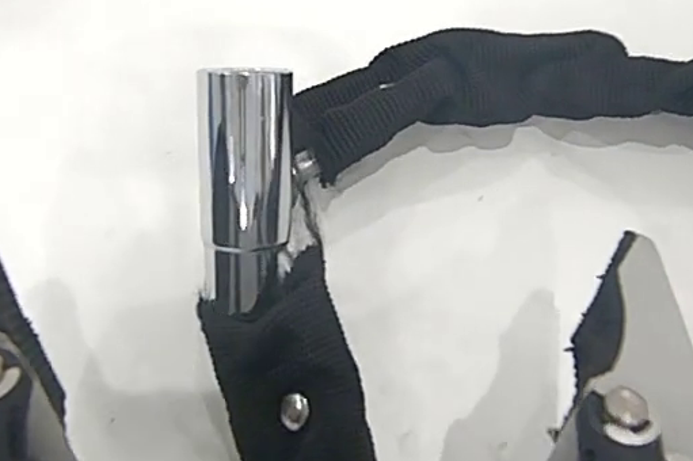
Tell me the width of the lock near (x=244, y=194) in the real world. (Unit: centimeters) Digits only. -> 1.9
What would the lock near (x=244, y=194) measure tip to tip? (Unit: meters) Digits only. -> 0.046
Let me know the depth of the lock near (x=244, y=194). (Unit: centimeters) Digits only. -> 12.2
